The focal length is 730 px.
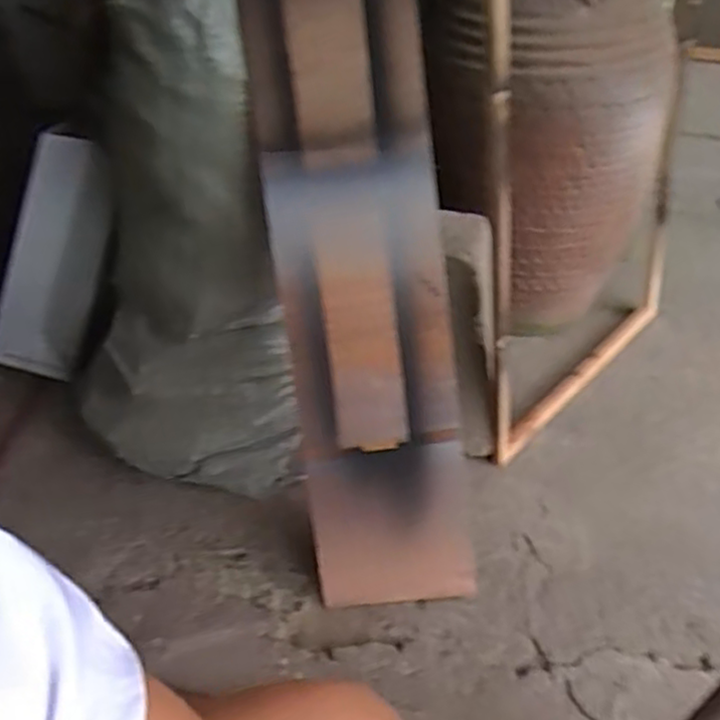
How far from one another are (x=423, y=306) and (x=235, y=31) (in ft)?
1.126

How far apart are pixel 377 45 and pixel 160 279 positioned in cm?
41.5

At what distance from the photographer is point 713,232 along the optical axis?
1472 mm

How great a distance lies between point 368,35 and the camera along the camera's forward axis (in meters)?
0.733

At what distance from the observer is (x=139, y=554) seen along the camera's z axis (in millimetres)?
972

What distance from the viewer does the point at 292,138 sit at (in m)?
0.760

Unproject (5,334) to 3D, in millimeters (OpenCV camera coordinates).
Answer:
(-563, -42, 1208)

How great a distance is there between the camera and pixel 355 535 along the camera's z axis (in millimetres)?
872

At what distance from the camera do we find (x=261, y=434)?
103.6 cm

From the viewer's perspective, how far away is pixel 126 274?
1045 mm

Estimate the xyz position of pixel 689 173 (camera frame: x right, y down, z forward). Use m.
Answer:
(0.791, -0.449, 1.685)

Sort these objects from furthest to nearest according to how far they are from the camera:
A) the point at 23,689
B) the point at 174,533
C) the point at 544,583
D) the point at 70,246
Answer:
the point at 70,246
the point at 174,533
the point at 544,583
the point at 23,689

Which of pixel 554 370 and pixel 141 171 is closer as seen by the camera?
pixel 141 171

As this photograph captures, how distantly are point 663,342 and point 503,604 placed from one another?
0.594 metres

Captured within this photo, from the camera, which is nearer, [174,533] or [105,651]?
[105,651]

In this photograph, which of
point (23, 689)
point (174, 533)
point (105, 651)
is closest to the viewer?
point (23, 689)

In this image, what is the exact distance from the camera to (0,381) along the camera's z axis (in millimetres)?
1236

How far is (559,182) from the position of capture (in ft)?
3.263

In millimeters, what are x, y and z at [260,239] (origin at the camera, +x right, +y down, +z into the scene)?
(-118, -145, 886)

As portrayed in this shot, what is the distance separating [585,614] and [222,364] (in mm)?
553

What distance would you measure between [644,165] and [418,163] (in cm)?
44.6

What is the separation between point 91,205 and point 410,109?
0.542 m
